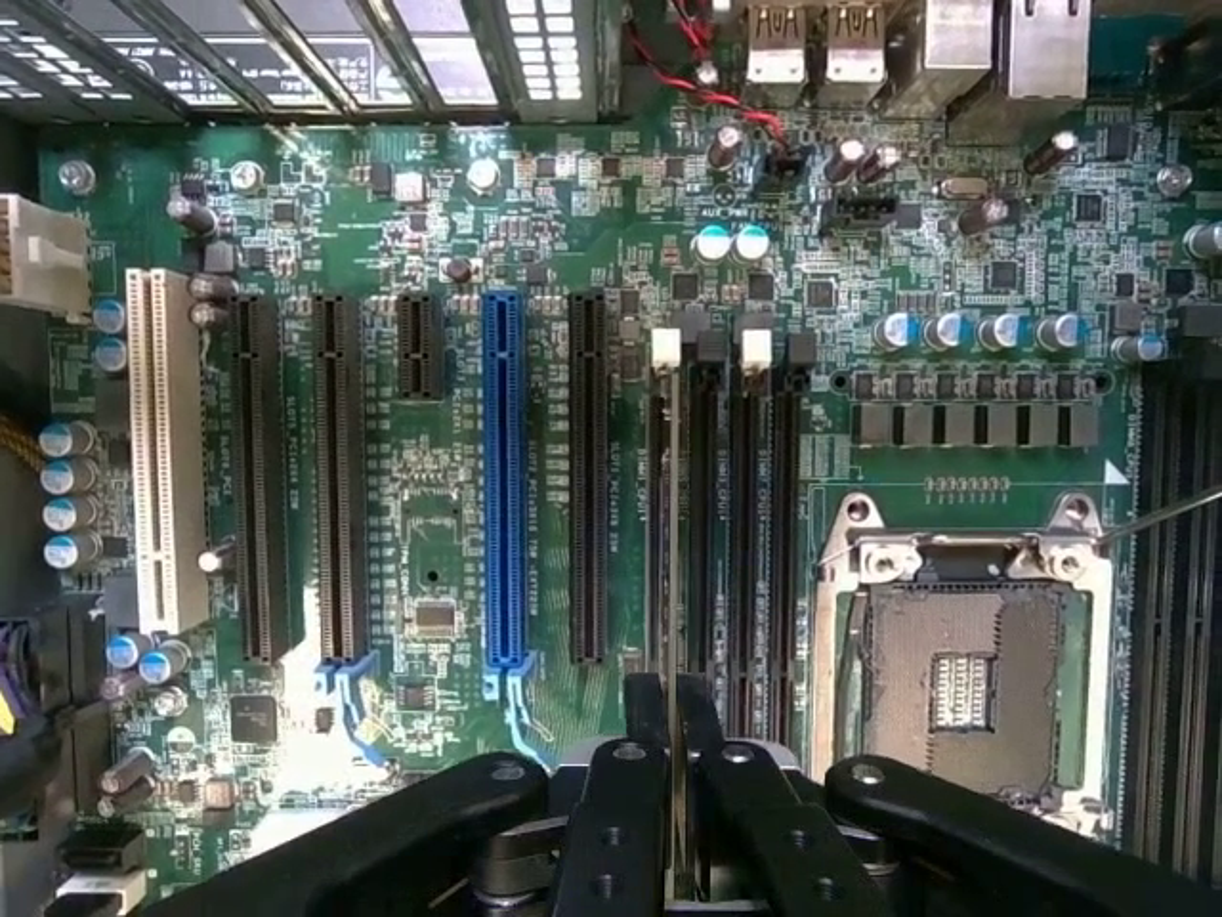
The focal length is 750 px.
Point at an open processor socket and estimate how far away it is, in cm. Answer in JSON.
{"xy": [967, 667], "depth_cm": 19.1}
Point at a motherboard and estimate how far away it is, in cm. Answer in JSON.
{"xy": [440, 384], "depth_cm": 18.3}
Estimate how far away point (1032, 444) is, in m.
0.182
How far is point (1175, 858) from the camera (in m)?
0.195
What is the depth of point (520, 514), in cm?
18.3
